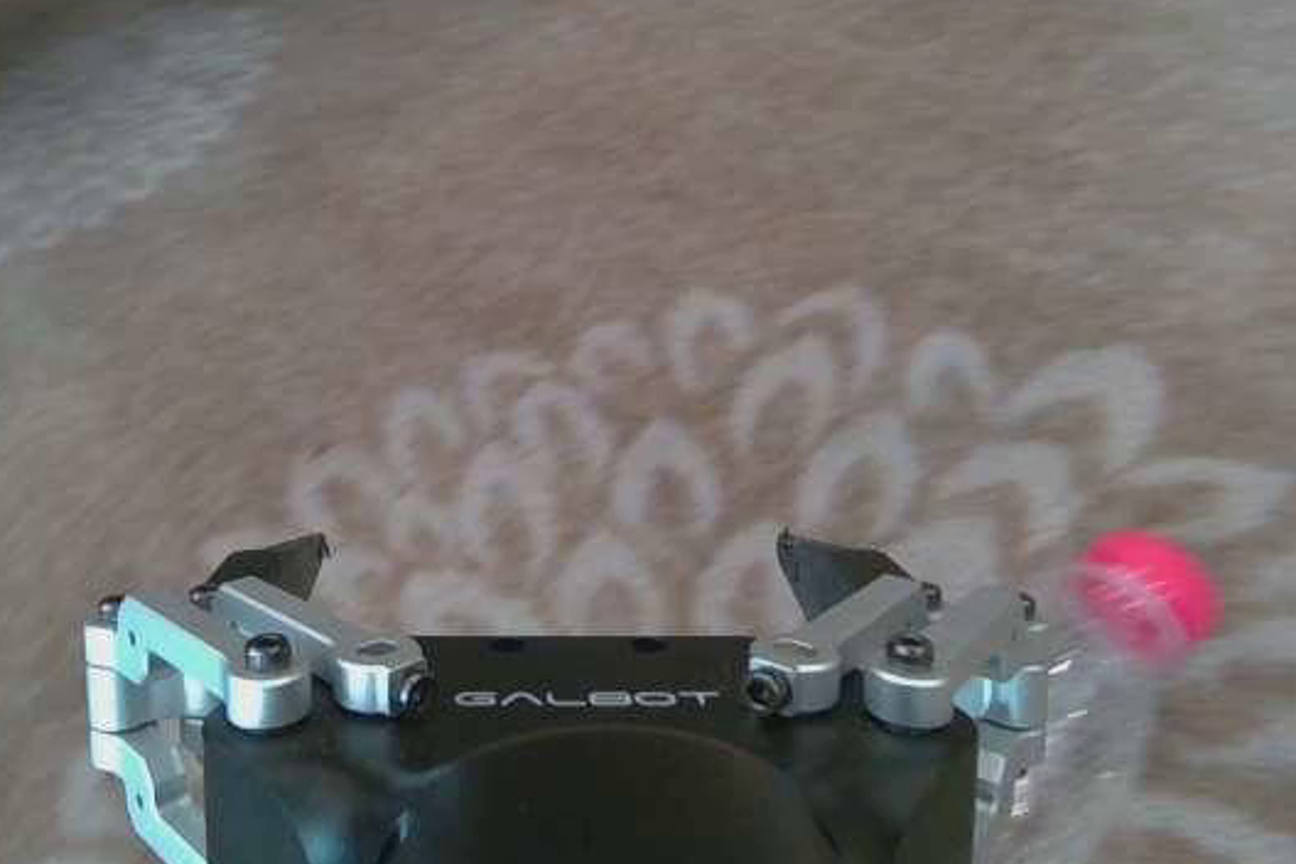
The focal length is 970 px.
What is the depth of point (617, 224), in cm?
46.8
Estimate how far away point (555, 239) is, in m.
0.472
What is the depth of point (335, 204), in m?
0.547
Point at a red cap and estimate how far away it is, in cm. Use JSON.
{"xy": [1149, 597], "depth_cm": 24.4}
